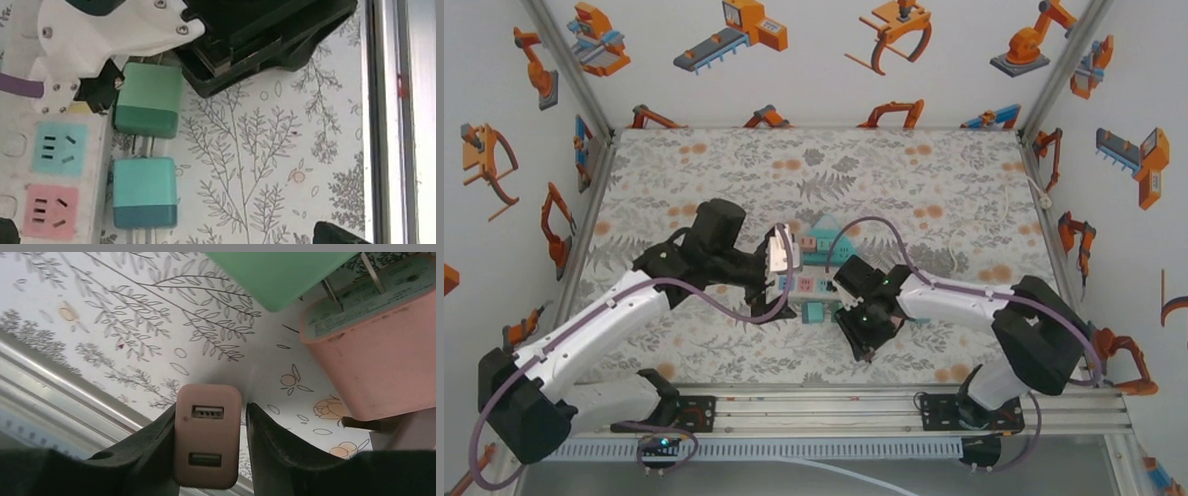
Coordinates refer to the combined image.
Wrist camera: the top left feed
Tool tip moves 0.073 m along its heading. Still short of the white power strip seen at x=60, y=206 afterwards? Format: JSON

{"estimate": true}

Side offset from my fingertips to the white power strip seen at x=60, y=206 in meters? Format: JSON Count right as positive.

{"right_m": -0.066}

